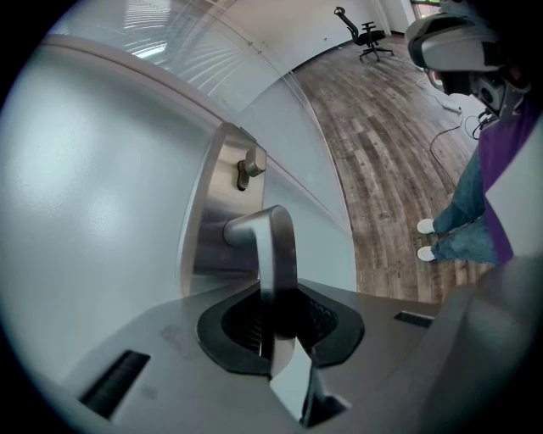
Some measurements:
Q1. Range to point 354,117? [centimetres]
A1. It's 82.6 cm away.

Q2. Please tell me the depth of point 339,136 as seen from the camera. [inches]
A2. That's 33.5 in.

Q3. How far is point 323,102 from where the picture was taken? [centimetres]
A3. 124.4 cm, roughly.

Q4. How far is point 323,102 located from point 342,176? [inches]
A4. About 52.9 in, straight-line.

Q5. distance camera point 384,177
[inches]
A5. Estimated at 21.1 in.

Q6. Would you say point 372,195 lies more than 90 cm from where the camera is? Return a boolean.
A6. False

